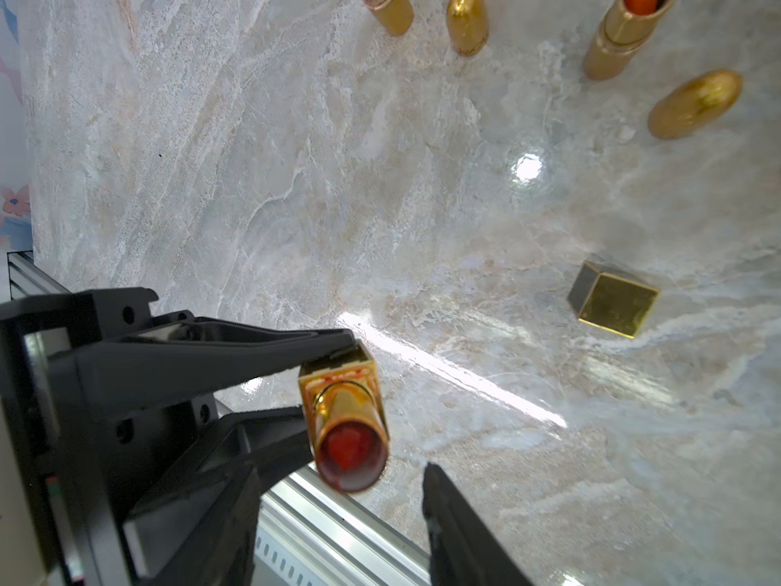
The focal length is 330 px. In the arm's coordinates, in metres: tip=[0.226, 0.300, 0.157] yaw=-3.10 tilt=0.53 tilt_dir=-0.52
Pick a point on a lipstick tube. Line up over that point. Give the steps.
Lipstick tube: pixel (624, 31)
Going straight down, the gripper lands at: (442, 335)
Error right in the image ≈ 0.068 m
Error up in the image ≈ 0.135 m
Image right, in the arm's axes = (cos(yaw), sin(yaw)) = (cos(-3.10), sin(-3.10)) = (-0.999, -0.042)
Image up, in the arm's axes = (-sin(yaw), cos(yaw)) = (0.042, -0.999)
Move = error right × image right + error up × image up = 0.068 × (-0.999, -0.042) + 0.135 × (0.042, -0.999) = (-0.062, -0.138) m
Target = tip + move = (0.226, 0.300) + (-0.062, -0.138) = (0.164, 0.162) m
Length of the move = √((-0.062)² + (-0.138)²) = 0.151 m
Lined up to begin with (within 0.02 m)? 0.151 ≥ 0.02, so no
